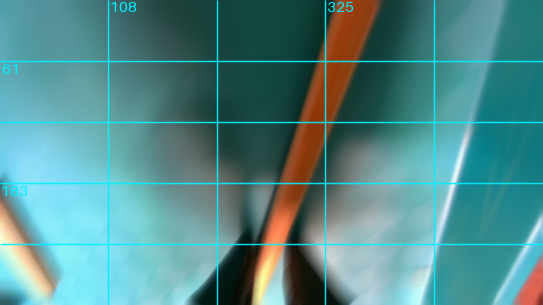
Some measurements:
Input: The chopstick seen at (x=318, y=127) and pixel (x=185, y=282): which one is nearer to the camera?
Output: I'd say the chopstick seen at (x=318, y=127).
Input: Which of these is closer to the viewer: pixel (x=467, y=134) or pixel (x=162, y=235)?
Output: The closer one is pixel (x=467, y=134).
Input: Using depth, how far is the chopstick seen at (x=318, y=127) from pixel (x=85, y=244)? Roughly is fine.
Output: 10 centimeters or so.
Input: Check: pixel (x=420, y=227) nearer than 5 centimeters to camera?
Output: no
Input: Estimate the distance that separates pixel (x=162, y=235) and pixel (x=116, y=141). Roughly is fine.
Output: That's roughly 4 centimeters.
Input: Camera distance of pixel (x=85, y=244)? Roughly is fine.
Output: Looks like 10 centimeters.
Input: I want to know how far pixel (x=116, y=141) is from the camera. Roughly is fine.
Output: Close to 8 centimeters.
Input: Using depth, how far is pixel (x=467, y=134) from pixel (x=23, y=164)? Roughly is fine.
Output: Roughly 13 centimeters in a straight line.
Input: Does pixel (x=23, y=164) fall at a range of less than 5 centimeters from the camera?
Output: no
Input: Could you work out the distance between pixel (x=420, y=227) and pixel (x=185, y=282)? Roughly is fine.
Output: approx 9 centimeters
